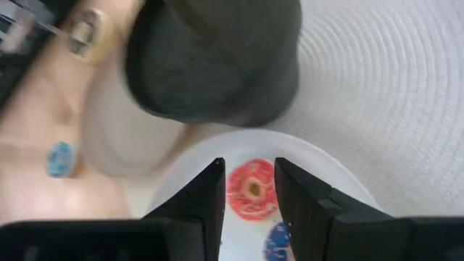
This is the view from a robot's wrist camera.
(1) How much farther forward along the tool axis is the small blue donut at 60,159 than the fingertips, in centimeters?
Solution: 18.1 cm
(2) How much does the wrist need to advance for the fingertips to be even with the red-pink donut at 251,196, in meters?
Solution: 0.052 m
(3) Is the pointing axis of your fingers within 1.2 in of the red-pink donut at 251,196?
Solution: no
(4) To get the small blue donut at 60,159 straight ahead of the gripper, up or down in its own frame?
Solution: down
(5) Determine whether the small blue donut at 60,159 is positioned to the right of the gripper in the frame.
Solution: no
